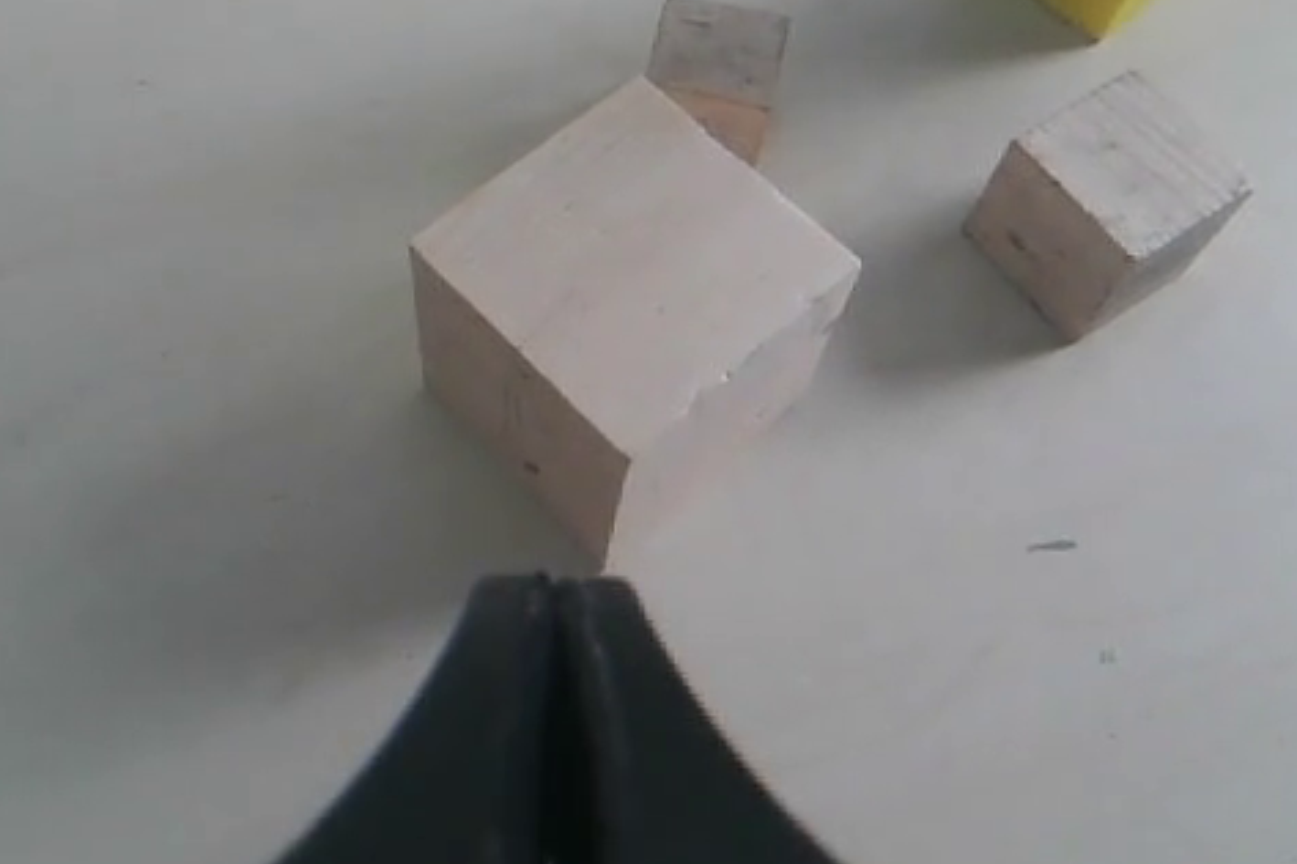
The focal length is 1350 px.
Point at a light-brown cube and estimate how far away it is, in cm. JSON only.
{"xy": [626, 297], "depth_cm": 32.2}
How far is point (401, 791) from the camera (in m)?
0.081
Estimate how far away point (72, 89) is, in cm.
44.4
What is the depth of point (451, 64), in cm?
45.6
